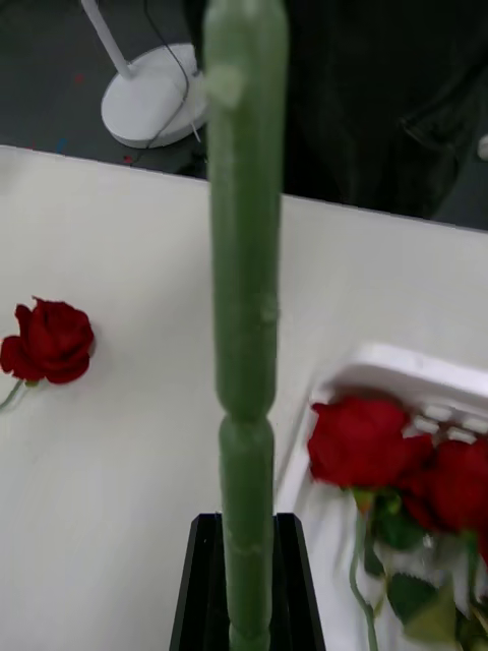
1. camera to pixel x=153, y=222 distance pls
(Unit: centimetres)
48.8cm
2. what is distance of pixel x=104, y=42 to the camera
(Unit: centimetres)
157.5cm
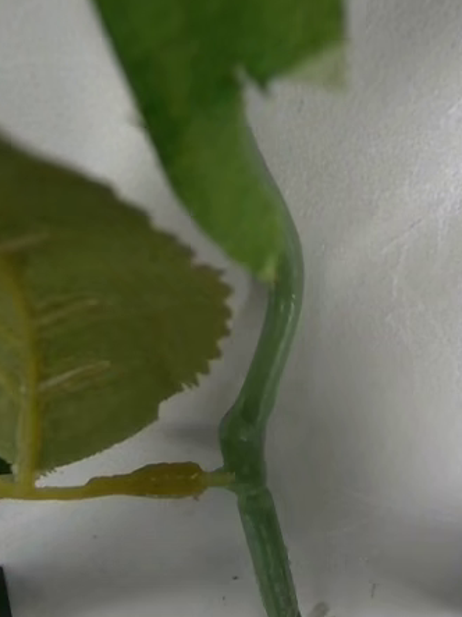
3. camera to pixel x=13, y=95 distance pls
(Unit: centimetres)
6.2cm
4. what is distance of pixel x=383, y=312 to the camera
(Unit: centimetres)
7.5cm
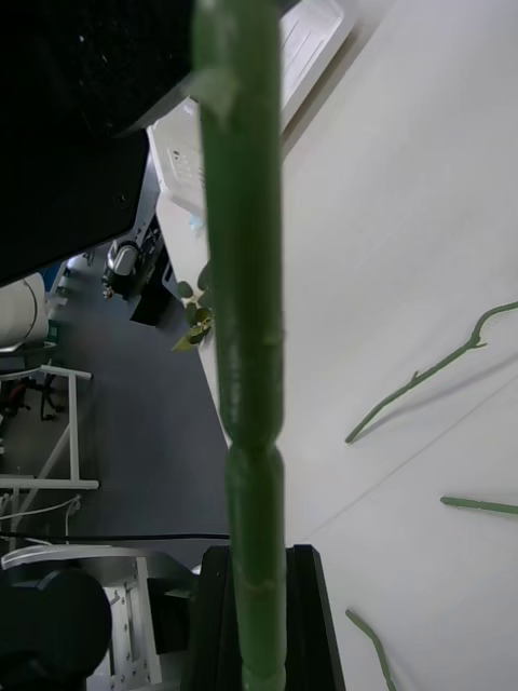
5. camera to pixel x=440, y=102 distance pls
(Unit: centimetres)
43.9cm
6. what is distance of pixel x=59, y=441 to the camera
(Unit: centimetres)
333.6cm
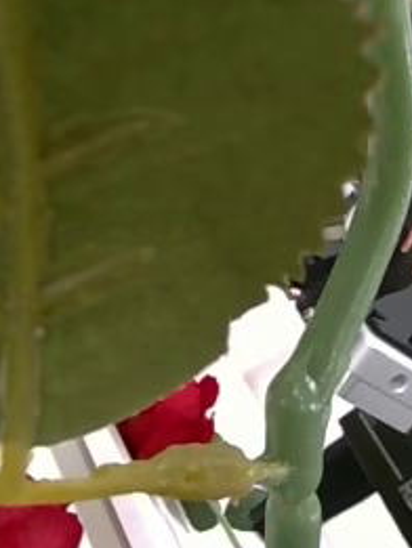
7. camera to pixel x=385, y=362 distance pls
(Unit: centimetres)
27.9cm
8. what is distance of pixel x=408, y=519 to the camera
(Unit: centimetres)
29.3cm
